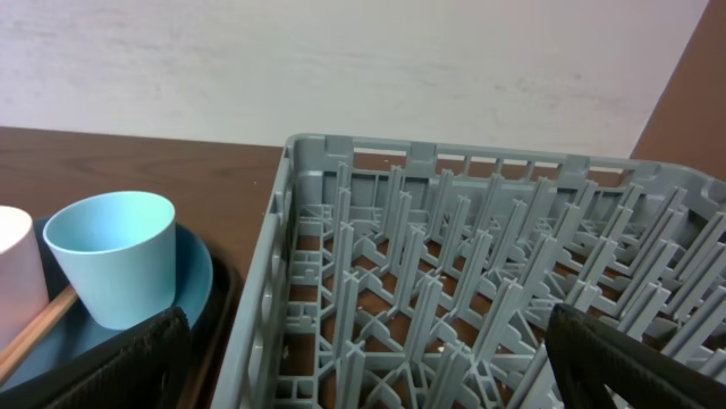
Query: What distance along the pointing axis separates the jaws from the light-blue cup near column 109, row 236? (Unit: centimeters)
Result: Approximately 16.9 centimeters.
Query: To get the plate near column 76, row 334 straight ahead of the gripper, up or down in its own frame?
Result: For pointing at the plate near column 76, row 334, the required vertical shift in the end effector's frame is down.
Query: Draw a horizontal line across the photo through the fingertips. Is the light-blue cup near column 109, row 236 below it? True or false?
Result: False.
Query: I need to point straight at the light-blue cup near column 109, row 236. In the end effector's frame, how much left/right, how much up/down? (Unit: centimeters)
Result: It's 19.2 centimeters left and 6.8 centimeters down in the gripper's frame.
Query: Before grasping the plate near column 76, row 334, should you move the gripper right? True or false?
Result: False.
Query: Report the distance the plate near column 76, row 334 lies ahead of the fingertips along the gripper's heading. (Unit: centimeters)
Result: Around 12.7 centimeters forward.
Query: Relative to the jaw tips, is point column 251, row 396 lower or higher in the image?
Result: Point column 251, row 396 is lower in the image.
